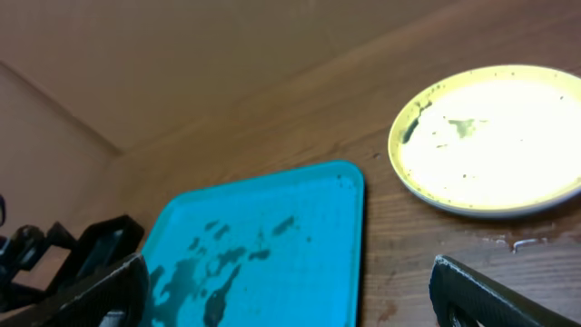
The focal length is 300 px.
Estimate, in the real 3D scene, the distance from point (546, 23) to point (162, 266). Measure in mm. -> 646 mm.
Looking at this photo, what's the depth of point (546, 23) in mm? -> 366 mm.
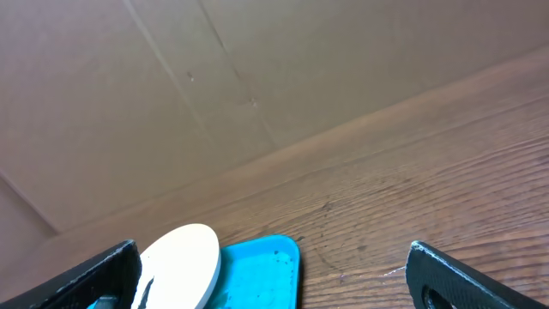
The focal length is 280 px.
Estimate, in the real 3D scene, the distance from point (468, 230) to point (482, 224). Measure in mm. -> 14 mm.
Looking at this photo, what's the depth of point (482, 224) in mm? -> 267 mm.
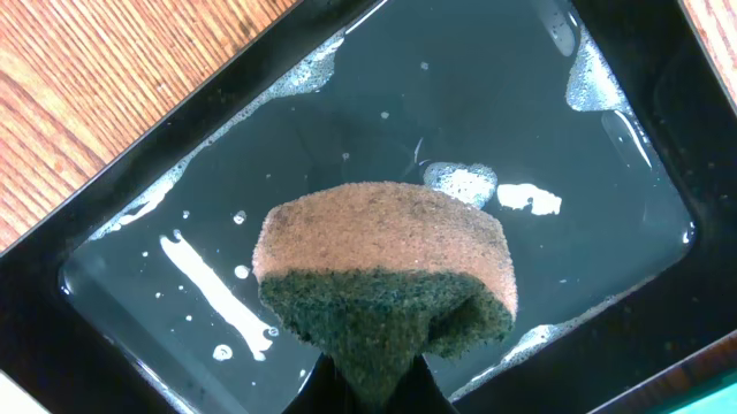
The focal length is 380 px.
Estimate, in the real 3D scene, the distance from point (433, 167) to point (118, 265). Measure in mm. -> 153 mm.
Looking at this photo, what's the depth of point (433, 167) in mm? -> 162 mm.
